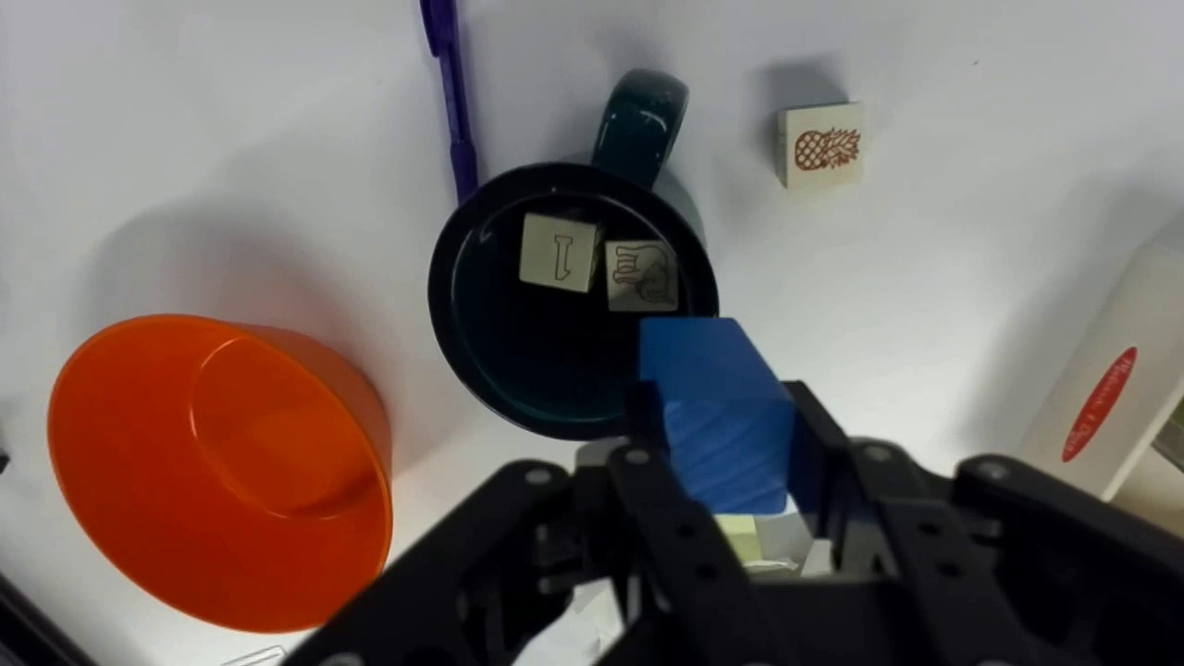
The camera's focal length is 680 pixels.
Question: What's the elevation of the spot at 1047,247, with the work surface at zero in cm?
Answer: 0.0 cm.

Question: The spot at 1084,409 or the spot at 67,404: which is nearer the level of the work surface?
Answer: The spot at 1084,409.

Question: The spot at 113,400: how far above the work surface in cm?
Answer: 4.4 cm.

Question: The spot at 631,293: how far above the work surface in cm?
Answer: 3.9 cm.

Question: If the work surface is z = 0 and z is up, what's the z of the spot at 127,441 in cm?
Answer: 3.6 cm.

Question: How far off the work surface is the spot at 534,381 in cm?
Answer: 6.9 cm.

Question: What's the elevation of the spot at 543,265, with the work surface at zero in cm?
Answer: 3.8 cm.

